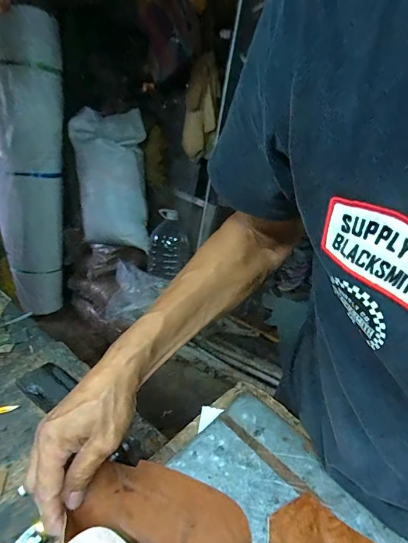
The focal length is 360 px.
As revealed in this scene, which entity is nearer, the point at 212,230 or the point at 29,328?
the point at 29,328

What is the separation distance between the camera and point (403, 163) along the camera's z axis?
17.9 centimetres

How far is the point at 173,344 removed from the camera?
0.358 metres

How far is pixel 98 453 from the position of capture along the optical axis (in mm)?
291

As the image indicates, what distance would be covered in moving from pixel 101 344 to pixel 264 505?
1656 millimetres

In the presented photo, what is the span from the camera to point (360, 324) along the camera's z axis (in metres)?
0.233

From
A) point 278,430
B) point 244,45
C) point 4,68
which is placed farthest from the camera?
point 4,68

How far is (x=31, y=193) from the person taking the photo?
68.32 inches

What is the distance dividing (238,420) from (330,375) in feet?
0.416

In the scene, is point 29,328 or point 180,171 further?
point 180,171

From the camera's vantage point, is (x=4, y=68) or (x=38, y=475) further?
(x=4, y=68)

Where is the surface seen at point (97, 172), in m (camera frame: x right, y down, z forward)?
(-0.512, -0.474, 1.780)

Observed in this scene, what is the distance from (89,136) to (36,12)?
0.495 meters

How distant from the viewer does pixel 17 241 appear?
5.561 ft

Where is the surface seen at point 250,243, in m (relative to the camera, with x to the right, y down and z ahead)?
(0.051, -0.030, 0.393)

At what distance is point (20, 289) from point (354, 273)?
1.848 m

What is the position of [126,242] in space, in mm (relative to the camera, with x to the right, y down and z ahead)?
(-383, -143, 1811)

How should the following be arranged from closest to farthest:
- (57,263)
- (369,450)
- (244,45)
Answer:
(369,450) → (244,45) → (57,263)

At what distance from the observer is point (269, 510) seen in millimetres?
315

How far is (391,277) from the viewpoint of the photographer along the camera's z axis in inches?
7.87

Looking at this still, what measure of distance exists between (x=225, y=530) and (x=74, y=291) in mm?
1833

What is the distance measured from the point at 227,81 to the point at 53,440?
1.373m

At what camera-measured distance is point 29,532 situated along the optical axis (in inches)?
12.21
